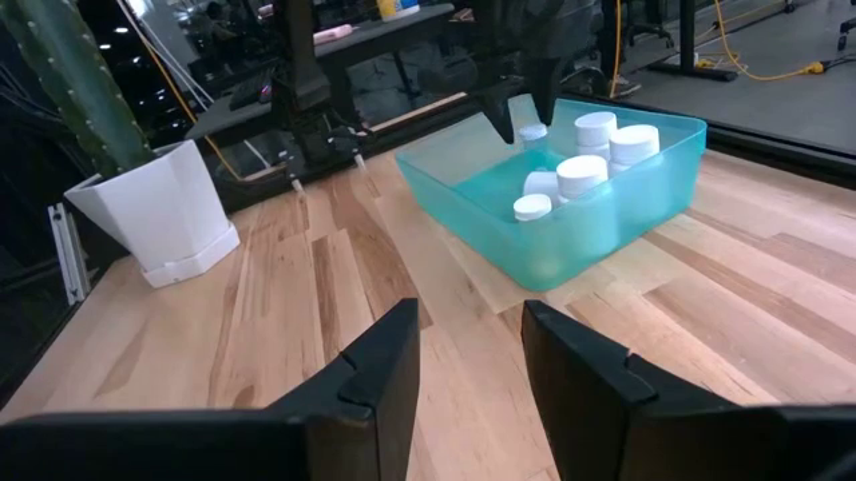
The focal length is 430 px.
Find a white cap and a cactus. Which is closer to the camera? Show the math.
White cap: pixel (595, 126), depth ~ 37.2 cm
Cactus: pixel (46, 24), depth ~ 42.5 cm
Comparison: 37.2 < 42.5
Closer to the camera: white cap
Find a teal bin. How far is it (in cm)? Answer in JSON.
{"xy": [464, 171], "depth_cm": 53.9}
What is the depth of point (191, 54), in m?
2.996
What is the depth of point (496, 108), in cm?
39.9
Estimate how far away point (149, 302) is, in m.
0.519
